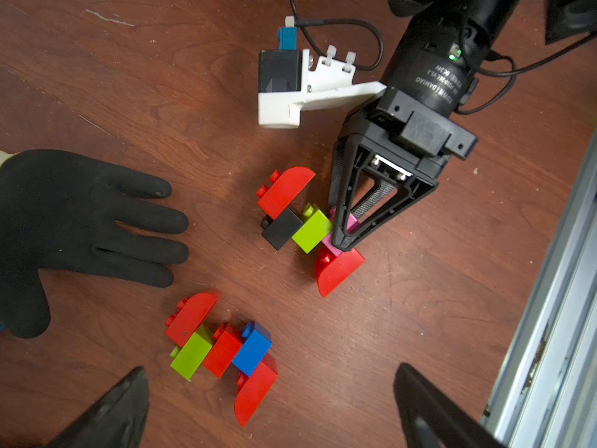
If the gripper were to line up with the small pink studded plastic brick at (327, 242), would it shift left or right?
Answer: Going by the photo, right.
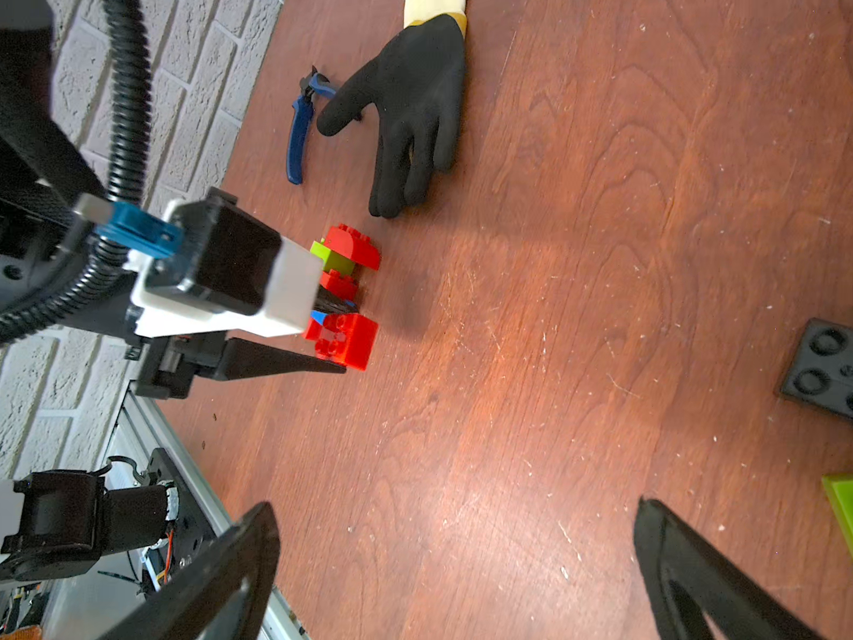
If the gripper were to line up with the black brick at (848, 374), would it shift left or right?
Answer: Going by the photo, right.
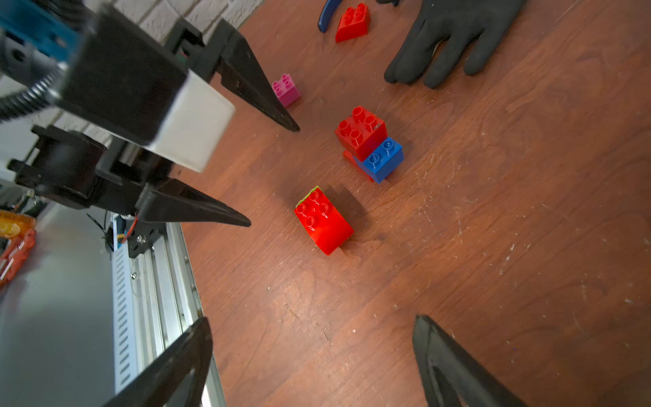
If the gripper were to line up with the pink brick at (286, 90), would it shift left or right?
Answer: Going by the photo, left.
